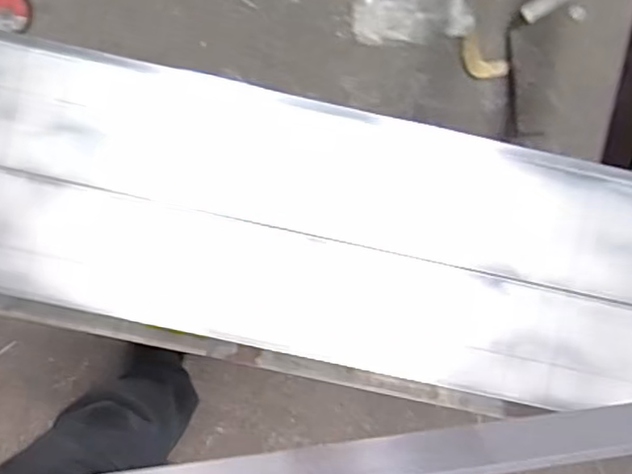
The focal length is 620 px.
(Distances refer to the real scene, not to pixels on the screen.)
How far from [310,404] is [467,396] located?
47.4 centimetres

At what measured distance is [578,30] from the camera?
147.7 centimetres

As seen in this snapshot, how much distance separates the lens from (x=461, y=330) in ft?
2.807

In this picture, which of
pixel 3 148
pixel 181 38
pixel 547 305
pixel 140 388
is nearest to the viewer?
pixel 3 148

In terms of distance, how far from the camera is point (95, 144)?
29.75 inches

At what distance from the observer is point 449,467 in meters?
0.544

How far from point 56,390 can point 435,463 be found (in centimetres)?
88.7

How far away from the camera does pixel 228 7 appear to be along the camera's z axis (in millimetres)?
1295

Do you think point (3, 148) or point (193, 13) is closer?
point (3, 148)

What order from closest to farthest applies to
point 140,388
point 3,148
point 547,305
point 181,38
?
point 3,148
point 547,305
point 140,388
point 181,38

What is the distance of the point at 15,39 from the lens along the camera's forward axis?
0.750m

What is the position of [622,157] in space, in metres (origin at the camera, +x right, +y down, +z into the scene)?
(0.400, -0.101, 0.967)

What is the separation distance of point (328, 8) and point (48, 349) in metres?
0.901

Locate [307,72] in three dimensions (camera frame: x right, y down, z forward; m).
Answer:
(-0.028, -0.334, 1.340)

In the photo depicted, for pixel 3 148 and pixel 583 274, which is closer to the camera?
pixel 3 148

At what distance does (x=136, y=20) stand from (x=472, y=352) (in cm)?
90.1

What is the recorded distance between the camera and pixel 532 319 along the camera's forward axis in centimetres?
83.8

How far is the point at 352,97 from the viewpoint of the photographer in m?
1.362

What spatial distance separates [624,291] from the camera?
2.971 feet

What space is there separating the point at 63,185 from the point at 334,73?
75.5cm

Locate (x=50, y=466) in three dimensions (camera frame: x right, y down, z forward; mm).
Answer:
(-262, 227, 560)

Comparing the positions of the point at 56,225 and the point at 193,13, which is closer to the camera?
the point at 56,225

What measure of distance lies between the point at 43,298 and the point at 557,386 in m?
0.659
